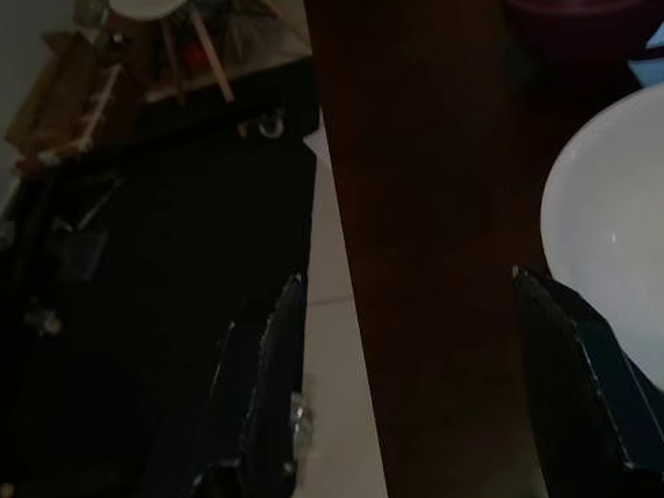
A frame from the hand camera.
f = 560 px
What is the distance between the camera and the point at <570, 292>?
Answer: Roughly 9.3 cm from the viewpoint.
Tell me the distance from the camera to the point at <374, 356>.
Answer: Around 25.0 cm.
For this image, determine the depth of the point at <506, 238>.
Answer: I'd say 26.2 cm.
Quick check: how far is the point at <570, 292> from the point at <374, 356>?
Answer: ~16.4 cm
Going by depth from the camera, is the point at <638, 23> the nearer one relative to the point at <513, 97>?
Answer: yes
